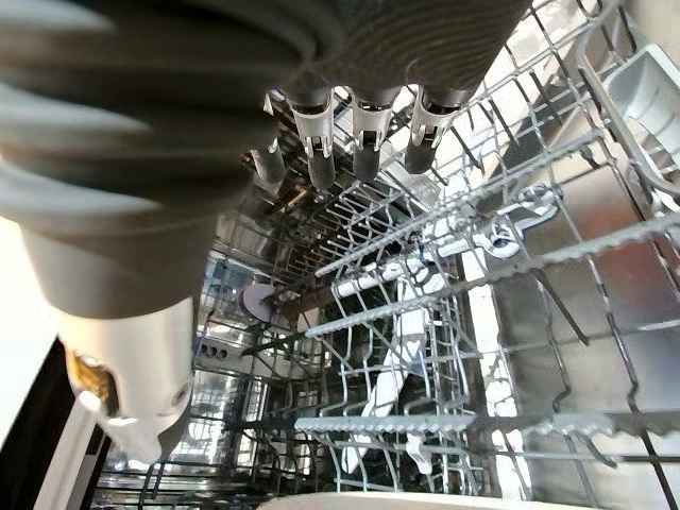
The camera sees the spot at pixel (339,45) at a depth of 6.5 centimeters.
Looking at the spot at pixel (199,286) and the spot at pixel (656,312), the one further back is the spot at pixel (656,312).
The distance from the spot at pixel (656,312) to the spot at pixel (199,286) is 25.3 centimeters.
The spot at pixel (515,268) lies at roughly 20.7 centimeters from the camera.
